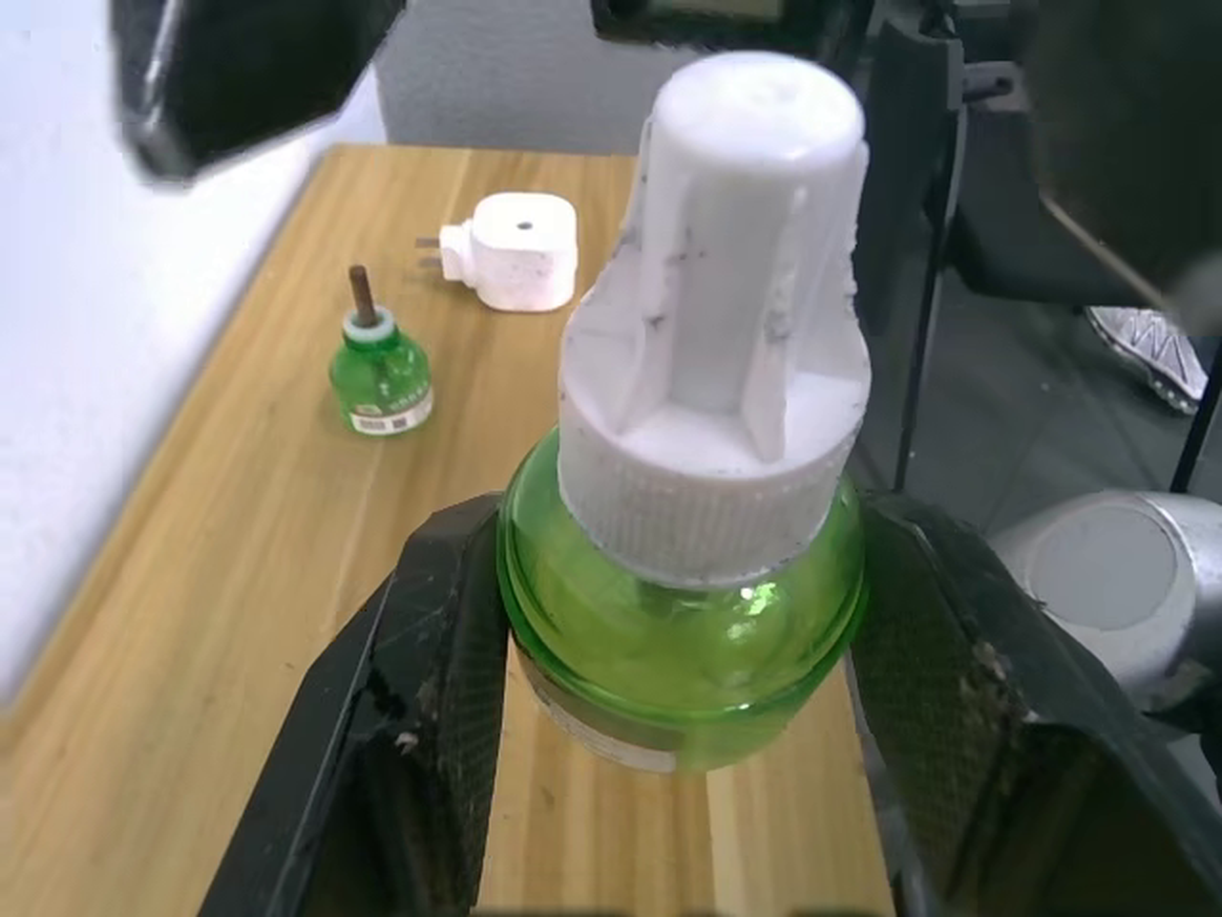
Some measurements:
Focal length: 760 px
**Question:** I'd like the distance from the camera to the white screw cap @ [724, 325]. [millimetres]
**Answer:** The white screw cap @ [724, 325] sits about 56 mm away.

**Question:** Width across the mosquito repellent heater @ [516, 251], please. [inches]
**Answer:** It's about 3.0 in across.

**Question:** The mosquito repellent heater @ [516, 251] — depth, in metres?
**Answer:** Close to 0.388 m.

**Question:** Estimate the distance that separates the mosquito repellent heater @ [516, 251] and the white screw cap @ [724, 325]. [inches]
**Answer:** 13.7 in

